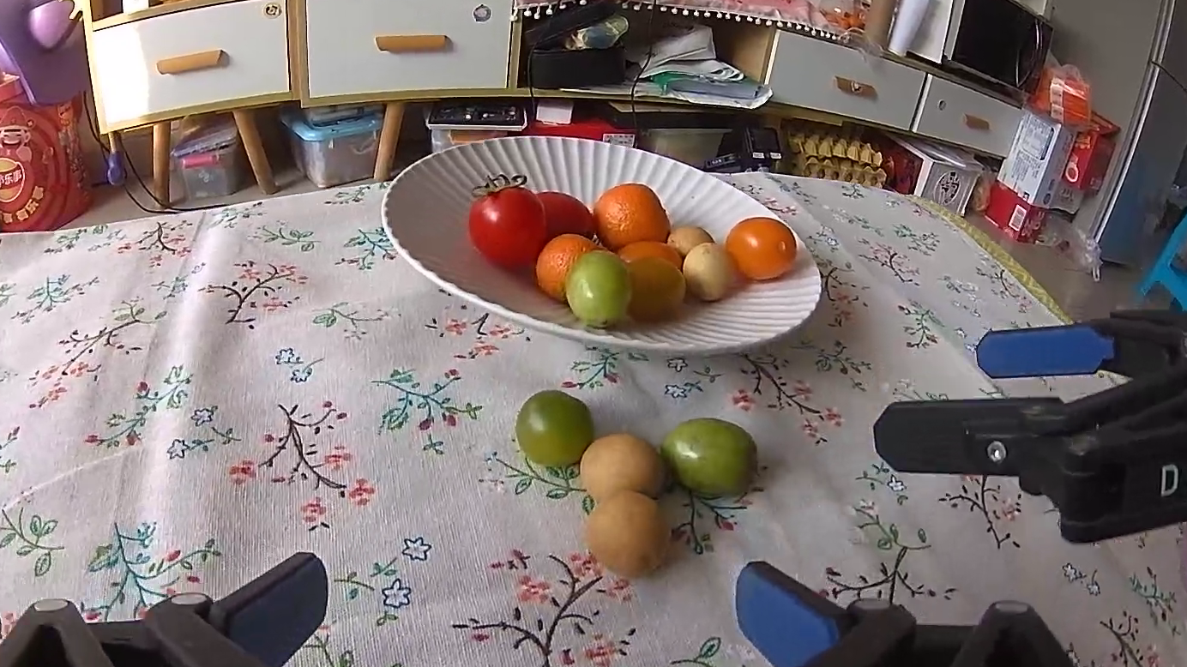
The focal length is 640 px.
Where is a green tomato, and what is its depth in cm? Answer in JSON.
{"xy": [556, 426], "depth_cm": 22.0}
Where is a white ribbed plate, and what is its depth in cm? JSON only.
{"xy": [431, 216], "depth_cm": 29.0}
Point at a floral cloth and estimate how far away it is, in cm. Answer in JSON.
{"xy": [123, 386], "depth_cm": 23.6}
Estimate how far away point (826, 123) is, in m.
1.221
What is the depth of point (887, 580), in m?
0.197
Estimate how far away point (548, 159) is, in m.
0.354
